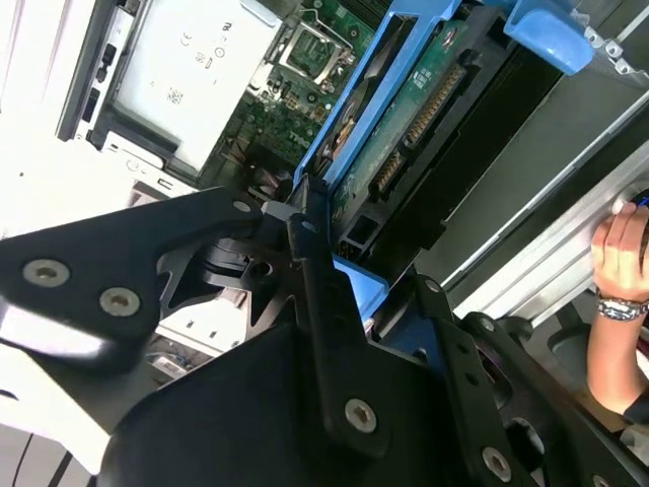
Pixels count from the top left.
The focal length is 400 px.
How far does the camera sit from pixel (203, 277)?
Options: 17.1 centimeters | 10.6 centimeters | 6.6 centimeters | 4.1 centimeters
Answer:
10.6 centimeters
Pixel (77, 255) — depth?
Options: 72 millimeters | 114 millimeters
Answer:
72 millimeters
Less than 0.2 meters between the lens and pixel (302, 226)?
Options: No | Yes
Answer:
Yes
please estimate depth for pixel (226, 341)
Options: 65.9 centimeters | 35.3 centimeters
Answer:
65.9 centimeters
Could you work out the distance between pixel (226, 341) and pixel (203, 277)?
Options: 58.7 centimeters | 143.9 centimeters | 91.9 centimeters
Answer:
58.7 centimeters
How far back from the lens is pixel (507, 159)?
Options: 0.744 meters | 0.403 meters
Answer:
0.403 meters
